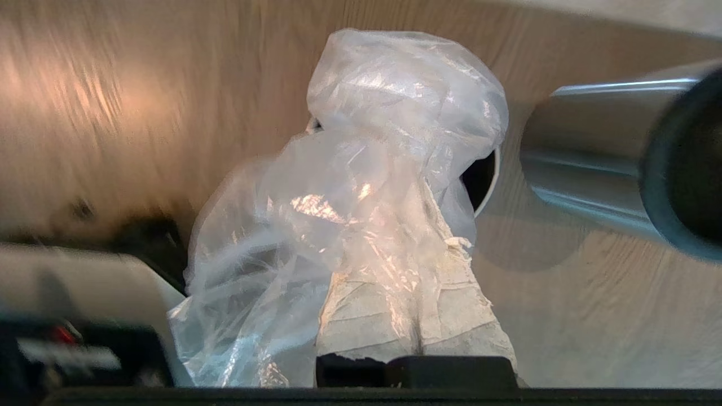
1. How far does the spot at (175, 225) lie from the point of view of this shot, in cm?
Roughly 72.1 cm
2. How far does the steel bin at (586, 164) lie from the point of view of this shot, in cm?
Roughly 48.1 cm
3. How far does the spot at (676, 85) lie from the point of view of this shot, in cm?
Roughly 37.2 cm
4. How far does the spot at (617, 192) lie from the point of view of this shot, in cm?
Roughly 42.5 cm
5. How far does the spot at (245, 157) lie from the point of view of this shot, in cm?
Roughly 68.1 cm
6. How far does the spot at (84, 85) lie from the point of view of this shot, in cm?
Roughly 67.4 cm
